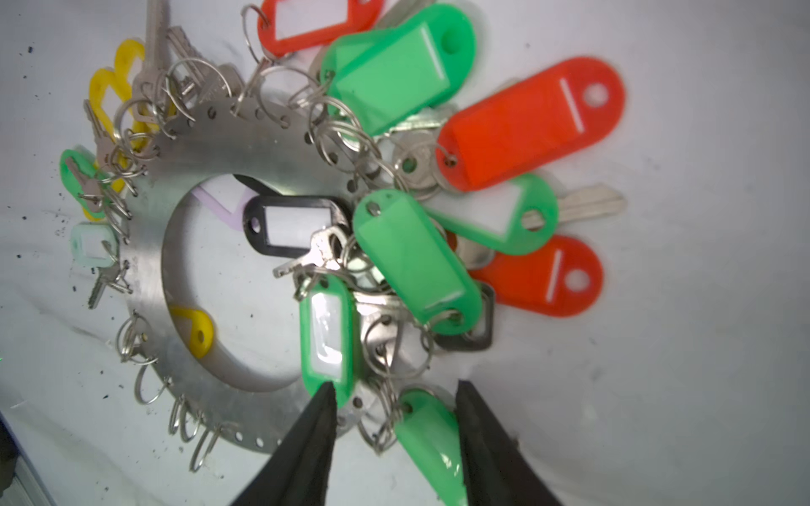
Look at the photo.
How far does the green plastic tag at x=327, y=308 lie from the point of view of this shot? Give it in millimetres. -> 99
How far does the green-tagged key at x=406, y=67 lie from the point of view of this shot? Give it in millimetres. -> 84
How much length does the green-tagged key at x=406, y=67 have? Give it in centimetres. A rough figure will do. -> 5
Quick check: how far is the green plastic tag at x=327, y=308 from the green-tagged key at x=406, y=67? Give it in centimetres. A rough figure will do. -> 8
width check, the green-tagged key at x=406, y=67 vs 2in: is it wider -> No
